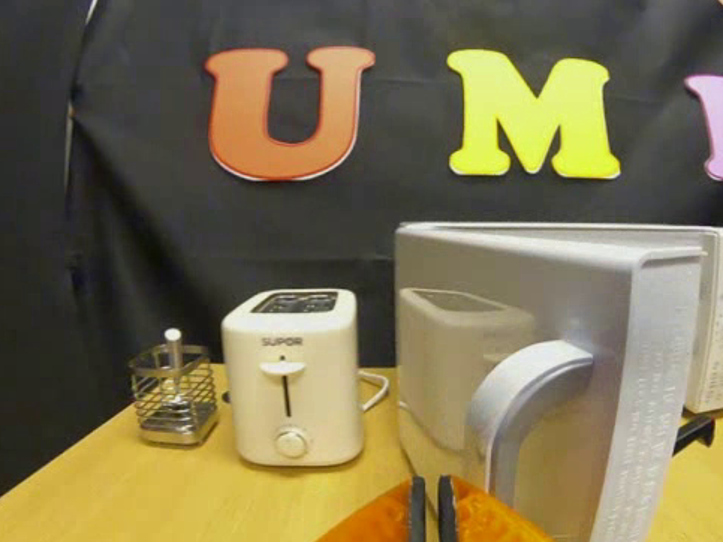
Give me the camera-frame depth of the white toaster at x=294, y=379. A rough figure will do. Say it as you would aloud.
Thirty-nine centimetres.

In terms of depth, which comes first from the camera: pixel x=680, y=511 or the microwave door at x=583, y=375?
The microwave door at x=583, y=375.

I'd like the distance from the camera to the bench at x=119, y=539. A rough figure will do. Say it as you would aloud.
Twenty-seven centimetres.

